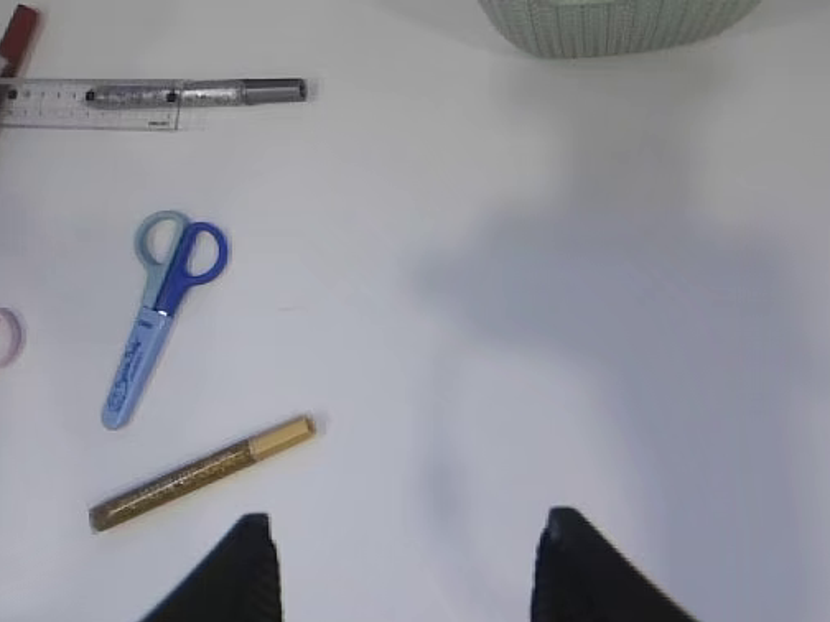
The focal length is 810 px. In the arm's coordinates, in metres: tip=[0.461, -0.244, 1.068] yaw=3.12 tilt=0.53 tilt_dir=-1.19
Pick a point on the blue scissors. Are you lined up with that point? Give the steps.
Blue scissors: at (170, 278)
Where the gripper would land: (520, 445)
Offset right in the picture ≈ -0.190 m
Offset up in the picture ≈ 0.091 m
Picture right, in the arm's axes = (cos(yaw), sin(yaw)) = (cos(3.12), sin(3.12)) = (-1.000, 0.022)
Picture up, in the arm's axes = (-sin(yaw), cos(yaw)) = (-0.022, -1.000)
Move = offset right · picture right + offset up · picture up = -0.190 · (-1.000, 0.022) + 0.091 · (-0.022, -1.000) = (0.188, -0.095) m
Target = tip + move = (0.461, -0.244) + (0.188, -0.095) = (0.649, -0.339) m
Length of the move = √(0.188² + (-0.095)²) = 0.211 m
Lined up (within 0.02 m)? 0.211 ≥ 0.02, so no
